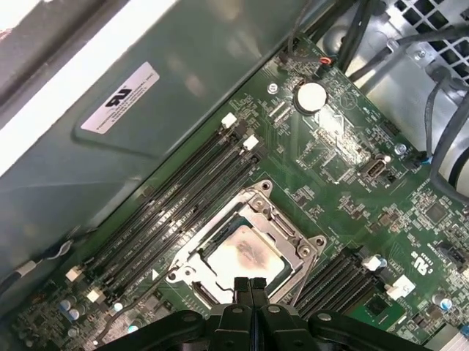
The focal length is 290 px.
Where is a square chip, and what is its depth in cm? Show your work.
Pixel: (437, 212)
Endpoints: (429, 219), (442, 206)
Apparent span = sqrt((442 - 429)^2 + (219 - 206)^2) = 18 px
Real span ≈ 1.3 cm
Depth = focal length * real span / apparent span = 290 * 1.3 / 18 = 20.9 cm
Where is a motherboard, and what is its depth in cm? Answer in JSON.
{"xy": [298, 190], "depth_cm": 20.8}
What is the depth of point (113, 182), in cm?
16.6
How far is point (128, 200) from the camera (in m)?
0.208
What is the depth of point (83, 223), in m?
0.193
